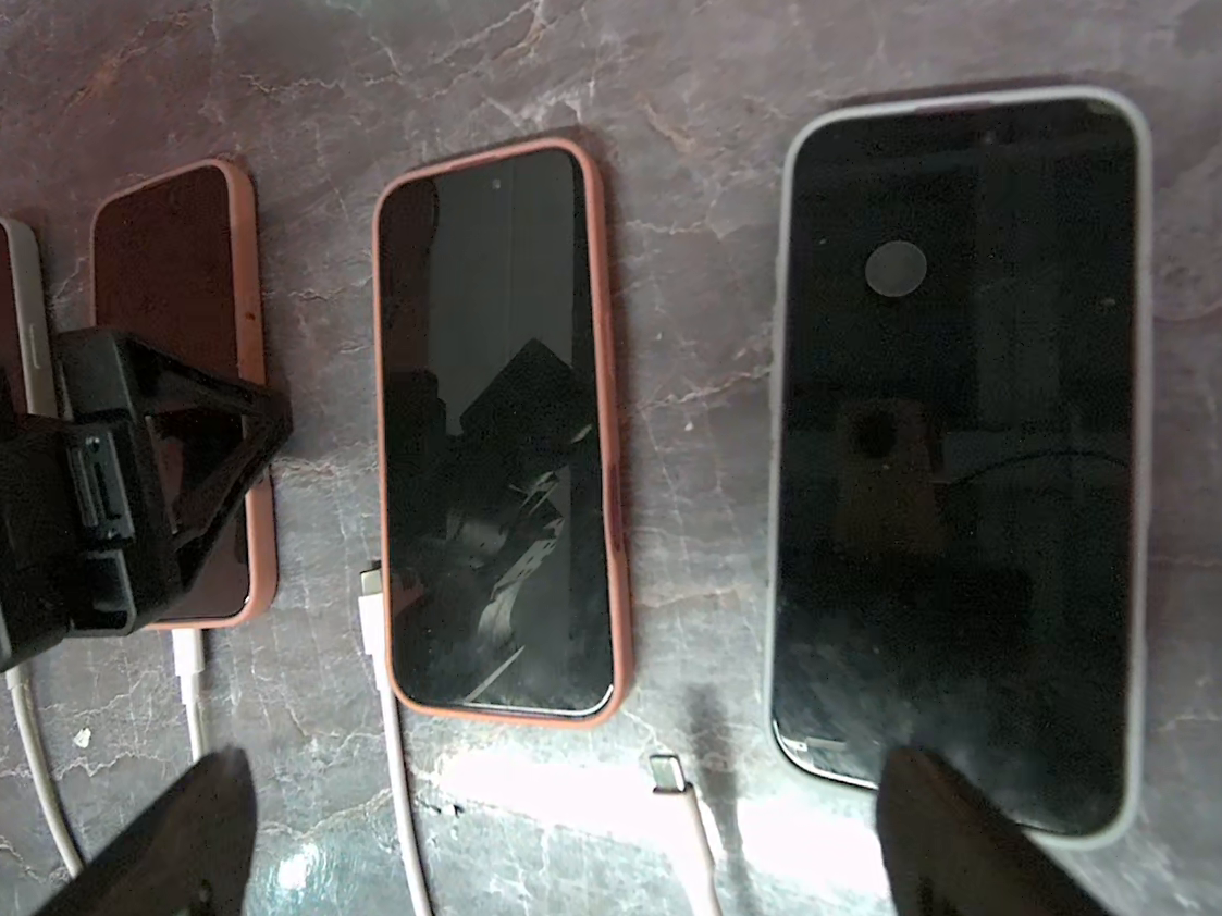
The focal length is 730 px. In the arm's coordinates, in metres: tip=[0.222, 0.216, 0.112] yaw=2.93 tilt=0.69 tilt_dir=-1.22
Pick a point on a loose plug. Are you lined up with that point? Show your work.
Loose plug: pixel (668, 775)
Spot straight below the gripper: (723, 632)
Offset right in the image ≈ -0.009 m
Offset up in the image ≈ -0.028 m
Image right, in the arm's axes = (cos(yaw), sin(yaw)) = (cos(2.93), sin(2.93)) = (-0.978, 0.210)
Image up, in the arm's axes = (-sin(yaw), cos(yaw)) = (-0.210, -0.978)
Move = offset right × image right + offset up × image up = -0.009 × (-0.978, 0.210) + (-0.028) × (-0.210, -0.978) = (0.015, 0.025) m
New position = tip + move = (0.222, 0.216) + (0.015, 0.025) = (0.237, 0.241) m
Length of the move = √(0.015² + 0.025²) = 0.029 m
Lined up (within 0.02 m)? 0.029 ≥ 0.02, so no
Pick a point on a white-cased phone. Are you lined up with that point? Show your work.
White-cased phone: pixel (960, 441)
Spot straight below the gripper: (723, 632)
Offset right in the image ≈ 0.056 m
Offset up in the image ≈ 0.045 m
Image right, in the arm's axes = (cos(yaw), sin(yaw)) = (cos(2.93), sin(2.93)) = (-0.978, 0.210)
Image up, in the arm's axes = (-sin(yaw), cos(yaw)) = (-0.210, -0.978)
Move = offset right × image right + offset up × image up = 0.056 × (-0.978, 0.210) + 0.045 × (-0.210, -0.978) = (-0.064, -0.032) m
New position = tip + move = (0.222, 0.216) + (-0.064, -0.032) = (0.158, 0.184) m
Length of the move = √((-0.064)² + (-0.032)²) = 0.072 m
Lined up (within 0.02 m)? 0.072 ≥ 0.02, so no
